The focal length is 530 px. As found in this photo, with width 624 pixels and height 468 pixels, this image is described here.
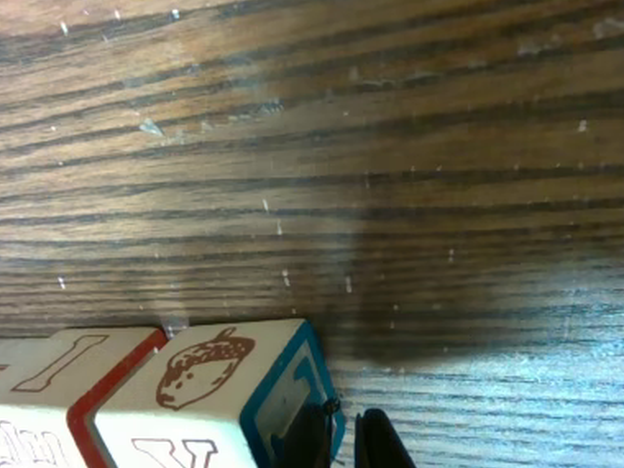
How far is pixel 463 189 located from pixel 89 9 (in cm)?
7.3

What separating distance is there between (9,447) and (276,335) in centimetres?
5.7

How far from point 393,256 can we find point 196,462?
1.90 inches

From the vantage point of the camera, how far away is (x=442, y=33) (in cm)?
7.8

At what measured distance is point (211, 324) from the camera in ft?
0.387

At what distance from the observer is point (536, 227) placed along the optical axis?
0.083m

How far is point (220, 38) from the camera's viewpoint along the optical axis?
9.1 centimetres

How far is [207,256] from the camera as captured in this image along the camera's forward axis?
111mm

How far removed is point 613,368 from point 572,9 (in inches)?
2.34

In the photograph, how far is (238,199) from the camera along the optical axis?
0.336 ft

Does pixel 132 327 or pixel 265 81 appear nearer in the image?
pixel 265 81

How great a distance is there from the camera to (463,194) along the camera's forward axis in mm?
86

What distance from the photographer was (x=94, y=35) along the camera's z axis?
0.328ft

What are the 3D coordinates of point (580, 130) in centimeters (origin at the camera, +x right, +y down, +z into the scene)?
(4.0, -1.5, 7.5)

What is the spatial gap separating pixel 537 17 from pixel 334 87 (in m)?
0.032

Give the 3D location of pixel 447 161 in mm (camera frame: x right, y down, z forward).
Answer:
(22, -12, 85)

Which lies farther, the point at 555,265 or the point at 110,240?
the point at 110,240

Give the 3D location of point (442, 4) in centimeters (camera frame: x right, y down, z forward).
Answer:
(1.9, -3.3, 7.6)

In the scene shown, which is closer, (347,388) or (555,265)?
(555,265)

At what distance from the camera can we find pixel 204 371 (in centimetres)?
9.9

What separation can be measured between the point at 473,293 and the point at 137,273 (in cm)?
7.2
